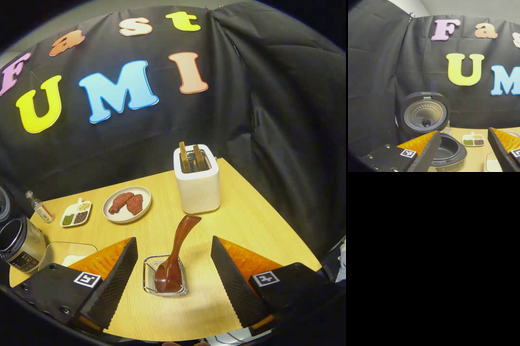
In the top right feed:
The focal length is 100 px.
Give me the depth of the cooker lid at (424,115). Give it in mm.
~476mm.

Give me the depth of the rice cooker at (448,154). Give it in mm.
~397mm.

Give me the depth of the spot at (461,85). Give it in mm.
~862mm.

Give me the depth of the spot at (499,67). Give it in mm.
~758mm.

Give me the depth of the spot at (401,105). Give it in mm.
~401mm.

